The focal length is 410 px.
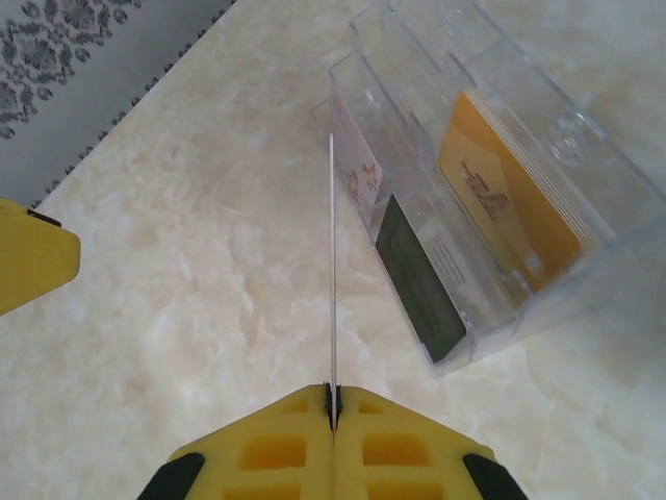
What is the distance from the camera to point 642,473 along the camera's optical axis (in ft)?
0.59

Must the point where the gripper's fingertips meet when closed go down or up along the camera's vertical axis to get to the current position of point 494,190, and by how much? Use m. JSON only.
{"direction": "up", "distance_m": 0.062}

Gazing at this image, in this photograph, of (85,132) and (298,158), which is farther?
(85,132)

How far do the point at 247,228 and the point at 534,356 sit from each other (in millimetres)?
215

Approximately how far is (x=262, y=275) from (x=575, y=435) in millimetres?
209

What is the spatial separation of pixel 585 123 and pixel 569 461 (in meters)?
0.19

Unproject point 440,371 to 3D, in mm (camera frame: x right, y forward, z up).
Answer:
(60, 227, -65)

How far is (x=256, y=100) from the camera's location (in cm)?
37.1

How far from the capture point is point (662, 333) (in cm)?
19.5

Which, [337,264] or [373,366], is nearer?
[373,366]

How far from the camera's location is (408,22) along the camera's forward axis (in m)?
0.34

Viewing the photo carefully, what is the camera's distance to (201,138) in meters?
0.38

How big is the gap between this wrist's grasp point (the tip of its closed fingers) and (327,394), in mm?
10

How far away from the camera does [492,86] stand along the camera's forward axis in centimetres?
28.2

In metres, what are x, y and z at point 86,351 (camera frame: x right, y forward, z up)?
(-0.203, 0.334, -0.080)

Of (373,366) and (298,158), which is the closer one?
(373,366)

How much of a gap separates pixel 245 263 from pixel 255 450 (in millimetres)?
244

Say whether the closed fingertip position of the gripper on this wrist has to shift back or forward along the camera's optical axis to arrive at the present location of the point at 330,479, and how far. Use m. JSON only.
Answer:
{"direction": "back", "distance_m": 0.036}

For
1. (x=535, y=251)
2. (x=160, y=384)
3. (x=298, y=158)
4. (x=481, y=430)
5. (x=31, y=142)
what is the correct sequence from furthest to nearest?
(x=31, y=142)
(x=298, y=158)
(x=160, y=384)
(x=481, y=430)
(x=535, y=251)

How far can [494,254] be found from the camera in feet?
0.60

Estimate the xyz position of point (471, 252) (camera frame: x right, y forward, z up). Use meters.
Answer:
(0.081, 0.240, 0.001)

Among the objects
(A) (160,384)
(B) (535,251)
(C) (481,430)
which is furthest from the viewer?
(A) (160,384)

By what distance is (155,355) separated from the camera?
30.6 centimetres

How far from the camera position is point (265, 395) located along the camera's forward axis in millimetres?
261

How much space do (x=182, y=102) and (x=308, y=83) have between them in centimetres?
14.5

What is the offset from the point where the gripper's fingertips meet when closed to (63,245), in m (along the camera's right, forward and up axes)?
(-0.085, 0.033, 0.038)

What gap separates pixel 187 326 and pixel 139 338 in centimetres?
4.6
